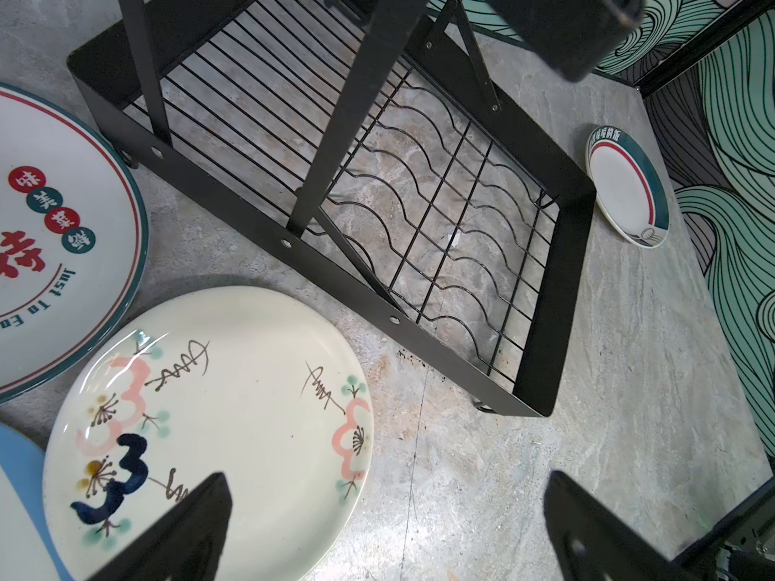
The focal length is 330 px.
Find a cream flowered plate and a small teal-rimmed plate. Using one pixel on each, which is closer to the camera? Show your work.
Cream flowered plate: at (210, 427), depth ≈ 23.4 cm
Small teal-rimmed plate: at (627, 185), depth ≈ 55.0 cm
Compare the depths: 23.4 < 55.0
Answer: cream flowered plate
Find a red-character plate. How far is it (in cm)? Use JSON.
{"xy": [4, 241], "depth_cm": 20.9}
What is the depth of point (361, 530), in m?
0.26
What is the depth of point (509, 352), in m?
0.36
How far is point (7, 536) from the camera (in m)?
0.19
